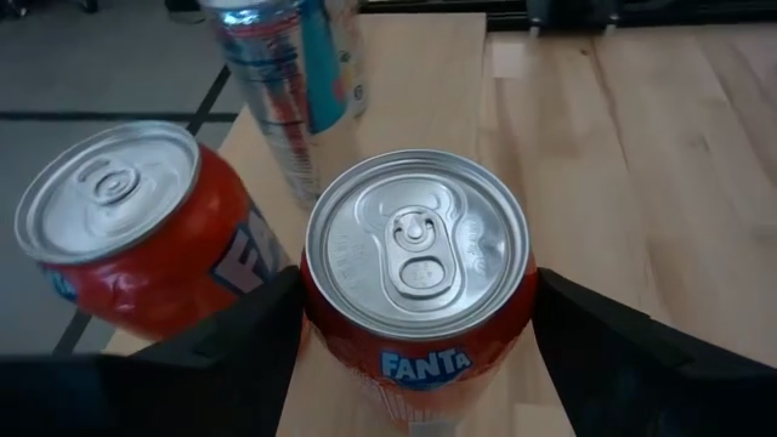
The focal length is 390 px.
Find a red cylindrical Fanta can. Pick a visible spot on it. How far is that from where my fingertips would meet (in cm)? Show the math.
Where the fingertips would meet: at (427, 291), depth ~ 11.0 cm
Red cylindrical Fanta can: at (419, 271), depth ~ 9.0 cm
Forward = object depth - fingertip depth = 9.0 - 11.0 = -2.0 cm
Right of the fingertips ~ -0.4 cm
Down from the fingertips ~ -0.8 cm
Straight-line distance = sqrt(forward**2 + right**2 + down**2) = sqrt((-2.0)**2 + (-0.4)**2 + (-0.8)**2) = 2.2 cm
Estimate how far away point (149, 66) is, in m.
2.226
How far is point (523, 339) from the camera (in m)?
0.339
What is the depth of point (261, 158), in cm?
29.1
